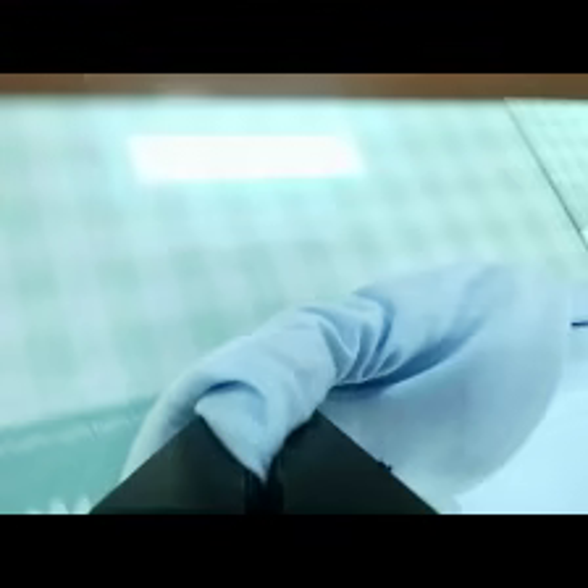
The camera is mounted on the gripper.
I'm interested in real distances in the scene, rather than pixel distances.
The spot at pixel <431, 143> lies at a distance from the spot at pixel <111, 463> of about 60.4 cm.
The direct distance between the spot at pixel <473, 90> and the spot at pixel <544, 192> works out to 18.8 cm.
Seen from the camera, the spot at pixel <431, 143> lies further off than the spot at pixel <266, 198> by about 14.6 cm.
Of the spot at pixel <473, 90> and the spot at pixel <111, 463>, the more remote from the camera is the spot at pixel <473, 90>.
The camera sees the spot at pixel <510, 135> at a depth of 94.0 cm.
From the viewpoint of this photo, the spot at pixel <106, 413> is 53.9 cm away.
